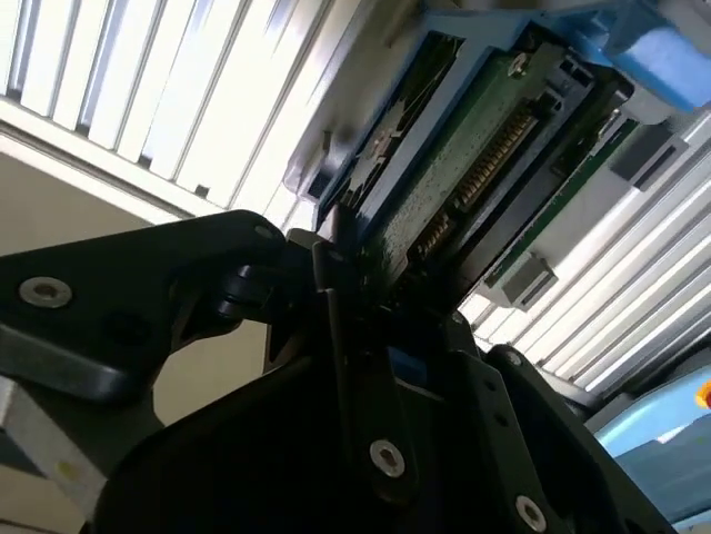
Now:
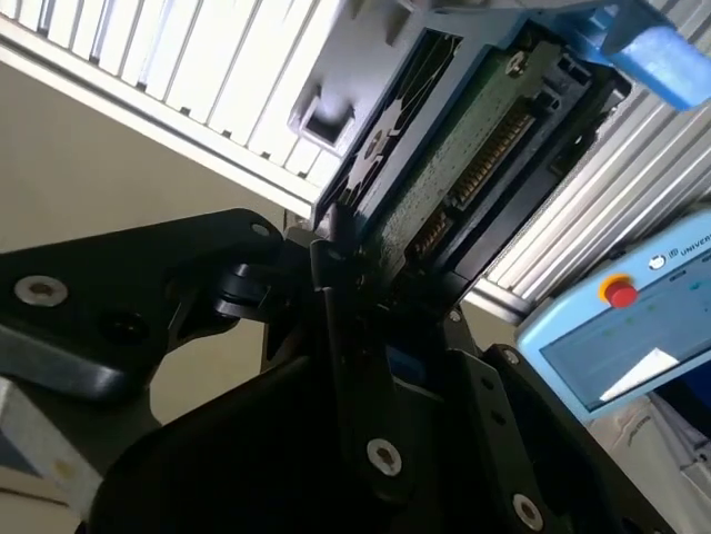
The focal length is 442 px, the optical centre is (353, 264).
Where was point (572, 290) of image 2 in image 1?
[656, 393]
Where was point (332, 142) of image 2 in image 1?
hidden
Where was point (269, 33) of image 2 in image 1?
[254, 59]
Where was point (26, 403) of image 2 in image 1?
on the gripper
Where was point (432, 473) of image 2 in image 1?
on the gripper
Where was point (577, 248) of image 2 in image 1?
[661, 336]
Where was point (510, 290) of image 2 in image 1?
[568, 383]
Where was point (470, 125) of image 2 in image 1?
moved
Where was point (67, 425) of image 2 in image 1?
on the gripper
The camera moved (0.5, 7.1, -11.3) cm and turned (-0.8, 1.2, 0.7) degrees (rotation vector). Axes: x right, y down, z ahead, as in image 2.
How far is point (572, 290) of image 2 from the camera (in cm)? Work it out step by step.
Match in image 1: (656, 393)
Lens distortion: small
Without the rotation = (656, 393) rotated by (0.8, -1.2, -0.7) degrees = (643, 381)
Parallax in y = 381 - 290 = 91 px
Pixels from centre = 381 - 264 = 117 px
Depth = (focal length * move down - pixels from centre * move ahead) / parallax = (442 * 7.1 - 117 * (-11.3)) / 91 = (3138.2 - (-1322.1)) / 91 = 4460.3 / 91 = 49.0 cm
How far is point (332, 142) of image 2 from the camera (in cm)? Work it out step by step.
Match in image 1: hidden, so can't triangulate
Depth: about 40.3 cm
